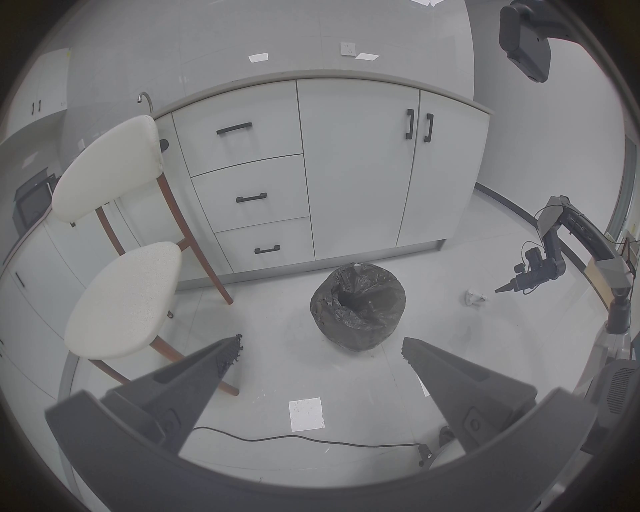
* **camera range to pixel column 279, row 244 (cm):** 68.5
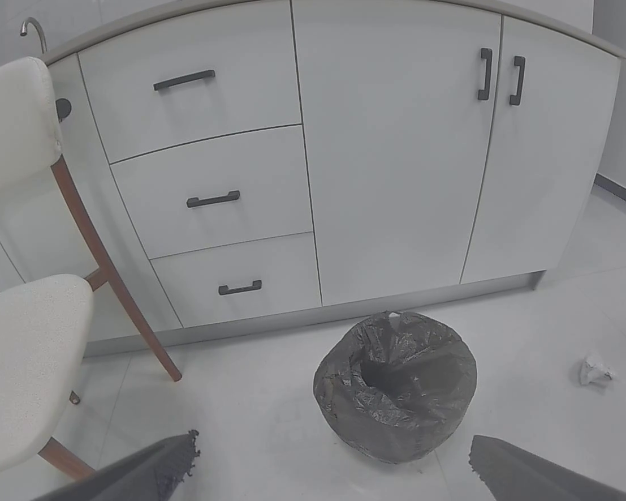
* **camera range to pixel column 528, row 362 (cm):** 63.7
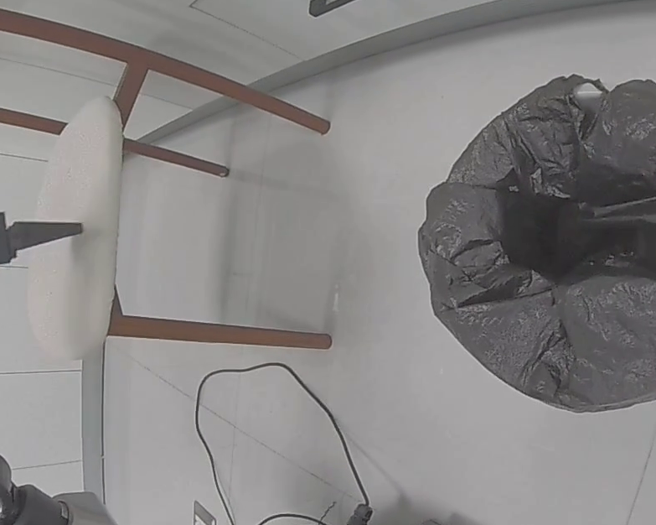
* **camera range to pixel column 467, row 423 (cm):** 55.6
